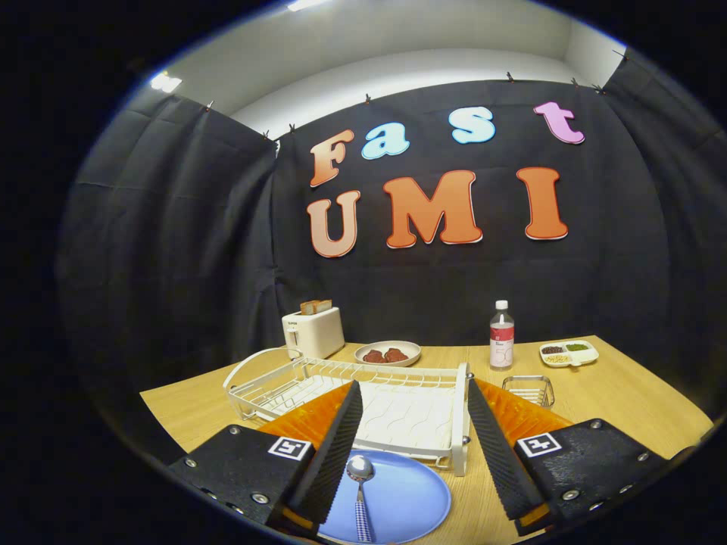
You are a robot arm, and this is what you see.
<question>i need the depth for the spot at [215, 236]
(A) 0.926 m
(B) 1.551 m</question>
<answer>(A) 0.926 m</answer>
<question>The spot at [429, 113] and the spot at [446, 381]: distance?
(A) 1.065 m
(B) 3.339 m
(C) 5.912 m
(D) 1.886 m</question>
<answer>(A) 1.065 m</answer>
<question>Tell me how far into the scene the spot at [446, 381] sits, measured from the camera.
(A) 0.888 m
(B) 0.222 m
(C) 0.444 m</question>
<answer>(C) 0.444 m</answer>
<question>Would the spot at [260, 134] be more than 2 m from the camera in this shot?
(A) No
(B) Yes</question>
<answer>(A) No</answer>
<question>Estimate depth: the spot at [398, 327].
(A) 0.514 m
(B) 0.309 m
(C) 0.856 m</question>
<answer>(C) 0.856 m</answer>
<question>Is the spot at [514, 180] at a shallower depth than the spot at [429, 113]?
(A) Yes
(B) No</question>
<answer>(A) Yes</answer>
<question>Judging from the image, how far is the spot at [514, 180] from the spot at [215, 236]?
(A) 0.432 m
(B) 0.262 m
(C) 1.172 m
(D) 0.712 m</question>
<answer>(C) 1.172 m</answer>
